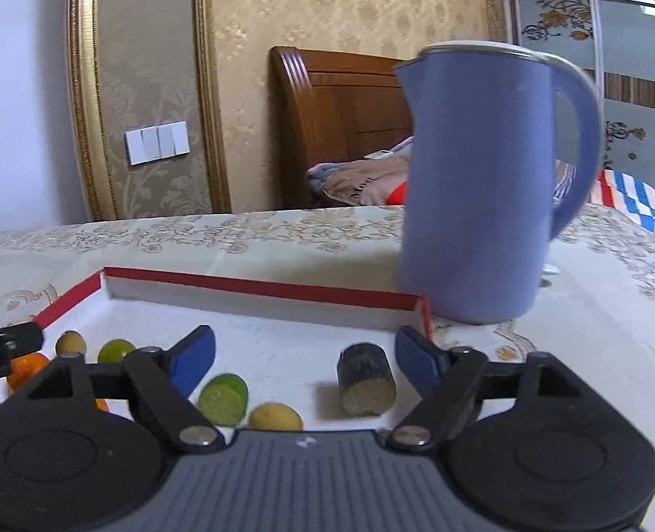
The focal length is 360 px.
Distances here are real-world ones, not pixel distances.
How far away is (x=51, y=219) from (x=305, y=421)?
94.6 cm

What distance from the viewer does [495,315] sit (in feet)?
0.966

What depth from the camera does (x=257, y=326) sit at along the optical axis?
0.300m

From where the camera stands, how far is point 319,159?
1.125 metres

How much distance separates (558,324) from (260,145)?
1042 mm

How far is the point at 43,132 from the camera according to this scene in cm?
68.3

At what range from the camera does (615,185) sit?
1.424m

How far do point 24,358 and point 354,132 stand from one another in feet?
4.032

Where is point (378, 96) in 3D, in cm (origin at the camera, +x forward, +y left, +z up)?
(132.6, -21.0, 66.8)

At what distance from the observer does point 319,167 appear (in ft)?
3.600

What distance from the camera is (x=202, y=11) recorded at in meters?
0.783

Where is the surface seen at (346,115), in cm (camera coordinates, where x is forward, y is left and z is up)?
(121.4, -7.3, 53.3)

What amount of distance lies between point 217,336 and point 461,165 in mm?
241

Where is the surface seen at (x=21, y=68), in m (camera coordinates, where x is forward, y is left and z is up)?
(0.571, 0.780, 0.496)

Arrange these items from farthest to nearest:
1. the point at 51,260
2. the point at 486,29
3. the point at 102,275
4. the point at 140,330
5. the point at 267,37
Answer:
the point at 486,29
the point at 267,37
the point at 51,260
the point at 102,275
the point at 140,330

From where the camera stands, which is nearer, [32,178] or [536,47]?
[32,178]

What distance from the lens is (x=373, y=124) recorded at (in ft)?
4.307

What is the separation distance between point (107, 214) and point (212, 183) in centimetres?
32.6

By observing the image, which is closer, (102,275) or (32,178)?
(102,275)

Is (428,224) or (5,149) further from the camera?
(5,149)

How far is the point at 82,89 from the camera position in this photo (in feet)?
2.123

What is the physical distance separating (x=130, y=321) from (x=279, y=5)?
3.825ft

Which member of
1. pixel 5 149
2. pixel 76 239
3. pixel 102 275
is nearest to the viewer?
pixel 102 275
